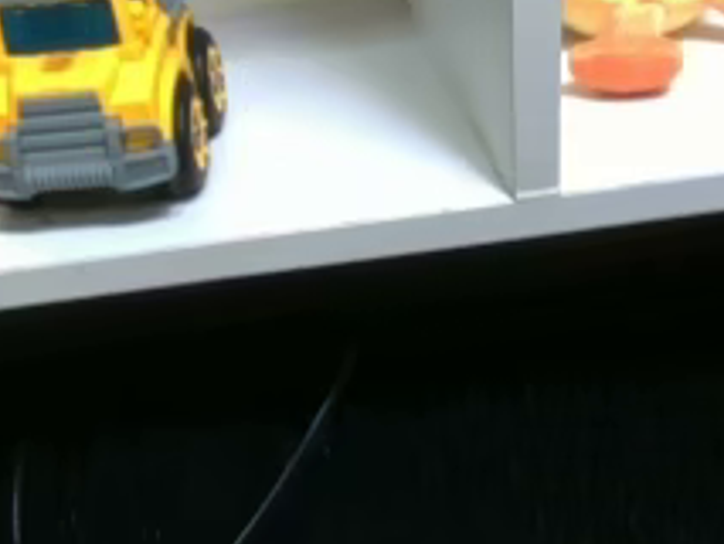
Compare the depth of the surface at (110,253) and the surface at (555,467); which is closer to the camera?
Answer:
Pretty sure it's the surface at (110,253).
